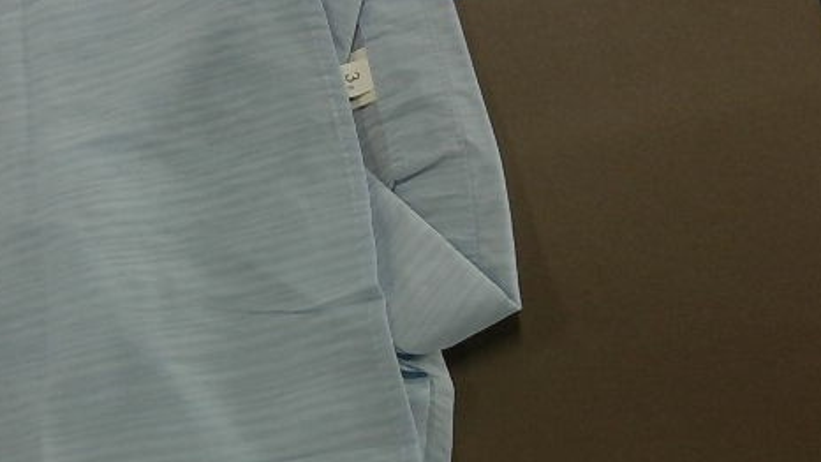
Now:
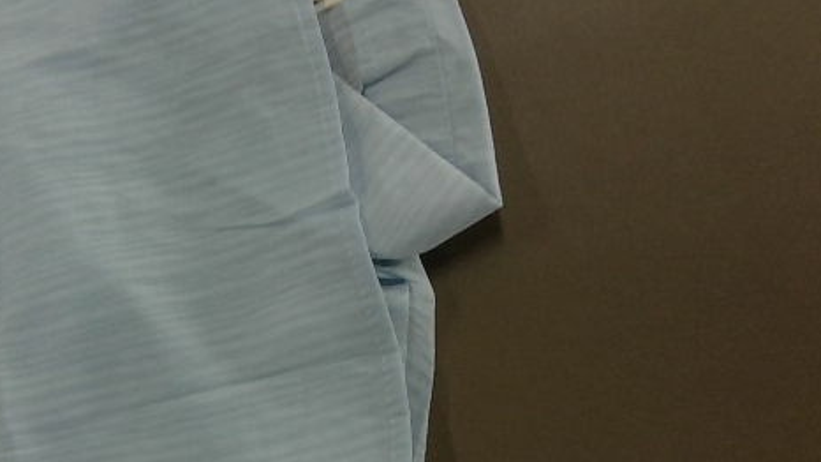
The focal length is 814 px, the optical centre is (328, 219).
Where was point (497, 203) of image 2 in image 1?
[516, 306]
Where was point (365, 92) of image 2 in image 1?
[395, 189]
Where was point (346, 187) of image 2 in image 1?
[374, 283]
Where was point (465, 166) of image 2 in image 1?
[488, 268]
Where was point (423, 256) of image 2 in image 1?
[445, 352]
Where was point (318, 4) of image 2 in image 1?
[353, 101]
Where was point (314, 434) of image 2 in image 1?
out of view
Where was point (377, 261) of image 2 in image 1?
[401, 355]
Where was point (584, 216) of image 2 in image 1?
[599, 322]
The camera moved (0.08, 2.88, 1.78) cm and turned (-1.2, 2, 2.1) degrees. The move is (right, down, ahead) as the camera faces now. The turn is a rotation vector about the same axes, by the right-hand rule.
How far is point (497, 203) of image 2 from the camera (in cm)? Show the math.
Same point in image 1: (516, 306)
Lens distortion: small
Without the rotation = (516, 306) rotated by (1.2, -2, -2.1) degrees = (489, 282)
Parallax in y = 282 - 203 = 79 px
Pixels from centre = 282 - 219 = 63 px
Depth = (focal length * move down - pixels from centre * move ahead) / parallax = (814 * 2.88 - 63 * 1.78) / 79 = (2344.32 - 112.14) / 79 = 2232.18 / 79 = 28.3 cm
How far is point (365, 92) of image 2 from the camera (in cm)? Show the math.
Same point in image 1: (395, 189)
Lens distortion: small
Without the rotation = (395, 189) rotated by (1.2, -2, -2.1) degrees = (365, 170)
Parallax in y = 170 - 92 = 78 px
Pixels from centre = 170 - 219 = -49 px
Depth = (focal length * move down - pixels from centre * move ahead) / parallax = (814 * 2.88 - (-49) * 1.78) / 78 = (2344.32 - (-87.22)) / 78 = 2431.54 / 78 = 31.2 cm
